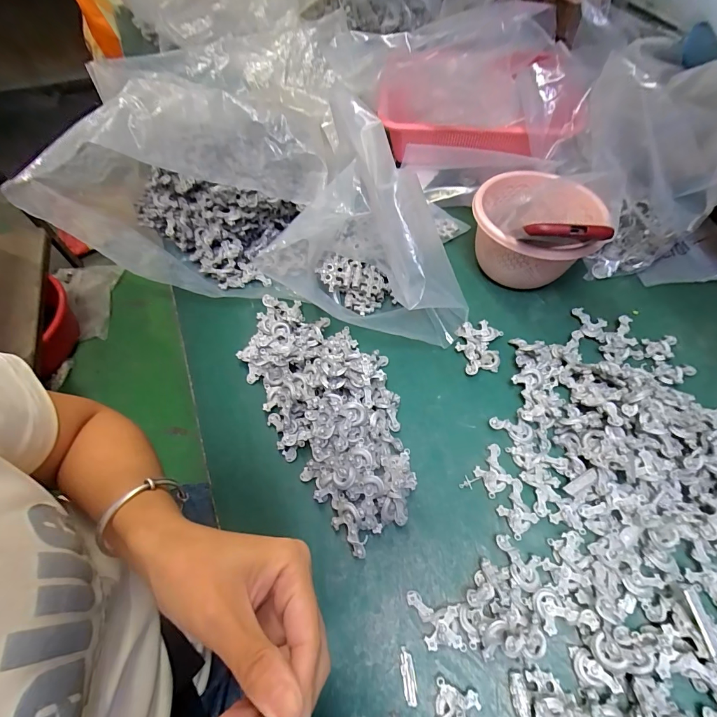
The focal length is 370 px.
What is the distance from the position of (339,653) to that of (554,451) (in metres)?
0.261

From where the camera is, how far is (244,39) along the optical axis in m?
0.726

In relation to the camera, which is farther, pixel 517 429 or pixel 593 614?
pixel 517 429

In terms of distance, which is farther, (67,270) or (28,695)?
(67,270)

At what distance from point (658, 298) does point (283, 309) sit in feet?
1.563

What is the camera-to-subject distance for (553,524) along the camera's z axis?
323 mm

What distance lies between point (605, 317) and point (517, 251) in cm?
14.6

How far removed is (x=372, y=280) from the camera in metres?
0.455

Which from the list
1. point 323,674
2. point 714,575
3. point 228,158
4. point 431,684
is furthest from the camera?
point 228,158

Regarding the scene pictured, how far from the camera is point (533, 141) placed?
0.519 metres

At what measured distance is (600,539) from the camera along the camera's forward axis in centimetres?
31.6

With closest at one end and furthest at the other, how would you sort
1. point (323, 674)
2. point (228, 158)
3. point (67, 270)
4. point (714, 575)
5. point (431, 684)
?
point (323, 674)
point (431, 684)
point (714, 575)
point (228, 158)
point (67, 270)

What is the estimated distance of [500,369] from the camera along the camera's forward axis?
412 millimetres

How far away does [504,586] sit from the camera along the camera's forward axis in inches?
11.50

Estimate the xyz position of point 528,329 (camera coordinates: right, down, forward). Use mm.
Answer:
(204, -34, 445)

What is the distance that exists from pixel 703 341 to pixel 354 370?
16.42 inches

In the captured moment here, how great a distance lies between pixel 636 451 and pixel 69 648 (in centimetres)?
44.4

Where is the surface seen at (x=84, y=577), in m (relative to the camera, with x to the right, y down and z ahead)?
(-0.171, 0.137, 0.224)

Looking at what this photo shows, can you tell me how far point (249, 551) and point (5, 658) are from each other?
0.124 meters

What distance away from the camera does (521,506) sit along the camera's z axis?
0.328 metres

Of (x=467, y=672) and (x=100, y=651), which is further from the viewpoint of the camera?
(x=467, y=672)

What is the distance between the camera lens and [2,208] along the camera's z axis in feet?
6.603

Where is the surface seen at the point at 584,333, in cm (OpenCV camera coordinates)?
(26.5, -2.8, 43.6)
